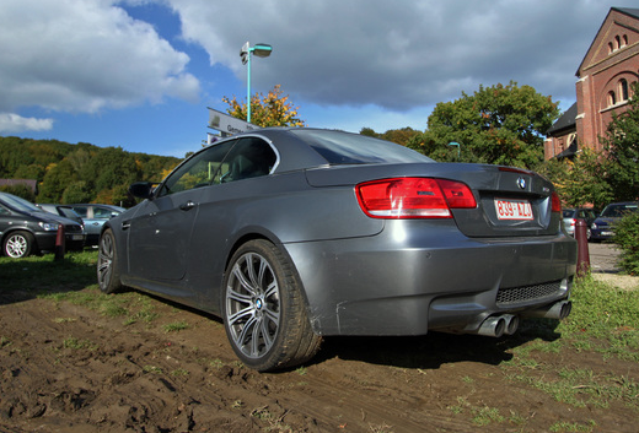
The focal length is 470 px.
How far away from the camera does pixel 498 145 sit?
142 ft

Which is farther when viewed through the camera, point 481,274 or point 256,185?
point 256,185

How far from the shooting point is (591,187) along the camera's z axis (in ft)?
99.9

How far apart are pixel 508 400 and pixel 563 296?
0.86 metres

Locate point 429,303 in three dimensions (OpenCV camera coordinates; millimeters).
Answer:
(550, 436, 2324)

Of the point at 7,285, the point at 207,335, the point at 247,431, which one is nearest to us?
the point at 247,431

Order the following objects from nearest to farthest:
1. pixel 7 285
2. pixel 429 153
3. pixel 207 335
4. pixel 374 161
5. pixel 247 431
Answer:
pixel 247 431, pixel 374 161, pixel 207 335, pixel 7 285, pixel 429 153

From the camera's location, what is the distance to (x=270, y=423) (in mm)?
2191

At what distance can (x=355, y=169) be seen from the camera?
2635 mm

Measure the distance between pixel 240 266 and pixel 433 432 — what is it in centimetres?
160

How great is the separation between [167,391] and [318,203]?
1289mm

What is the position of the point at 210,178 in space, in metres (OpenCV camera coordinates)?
(-0.89, -0.31, 3.92)

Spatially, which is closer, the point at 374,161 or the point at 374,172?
the point at 374,172

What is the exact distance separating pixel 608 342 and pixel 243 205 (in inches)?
117

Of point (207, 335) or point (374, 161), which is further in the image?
point (207, 335)

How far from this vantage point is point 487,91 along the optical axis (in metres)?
45.7

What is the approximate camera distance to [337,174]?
270 centimetres

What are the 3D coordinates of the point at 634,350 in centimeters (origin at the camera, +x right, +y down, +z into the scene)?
(233, 99, 336)

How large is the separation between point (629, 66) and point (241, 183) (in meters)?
42.9

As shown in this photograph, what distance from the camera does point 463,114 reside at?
147ft

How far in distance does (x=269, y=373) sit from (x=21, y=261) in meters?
8.72

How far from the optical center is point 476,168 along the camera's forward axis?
268 centimetres

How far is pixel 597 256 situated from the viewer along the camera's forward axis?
1175cm
